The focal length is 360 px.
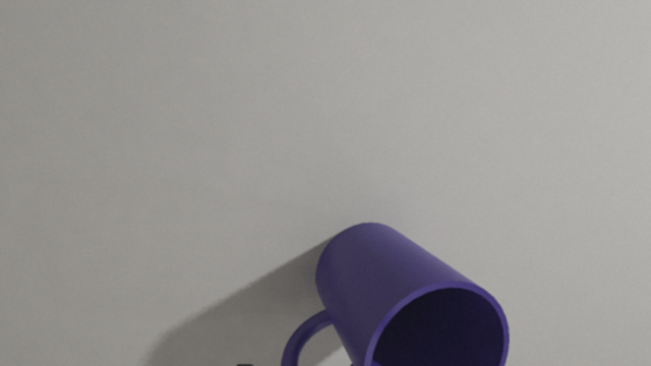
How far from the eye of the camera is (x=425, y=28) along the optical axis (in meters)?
0.231

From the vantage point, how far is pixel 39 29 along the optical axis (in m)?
0.181

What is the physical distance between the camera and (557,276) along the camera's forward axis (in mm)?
293

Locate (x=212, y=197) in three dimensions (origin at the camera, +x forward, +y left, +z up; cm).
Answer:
(21.6, 6.8, -0.9)

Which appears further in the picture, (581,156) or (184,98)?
(581,156)

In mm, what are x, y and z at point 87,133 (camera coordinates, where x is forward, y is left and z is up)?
(194, 128, 27)

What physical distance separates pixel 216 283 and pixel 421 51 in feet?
0.648

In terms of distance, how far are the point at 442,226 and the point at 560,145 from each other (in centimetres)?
11.2

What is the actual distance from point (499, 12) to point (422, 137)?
3.88 inches

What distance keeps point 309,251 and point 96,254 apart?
0.125m

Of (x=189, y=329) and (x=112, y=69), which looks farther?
(x=189, y=329)

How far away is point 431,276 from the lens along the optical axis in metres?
0.159

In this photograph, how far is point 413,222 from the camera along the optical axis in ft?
0.827

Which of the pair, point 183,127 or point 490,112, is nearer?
point 183,127

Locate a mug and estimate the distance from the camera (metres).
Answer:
[386,282], 0.166 metres

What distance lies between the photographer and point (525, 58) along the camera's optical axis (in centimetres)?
25.2

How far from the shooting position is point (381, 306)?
155 mm

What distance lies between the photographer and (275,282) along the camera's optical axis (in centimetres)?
23.4
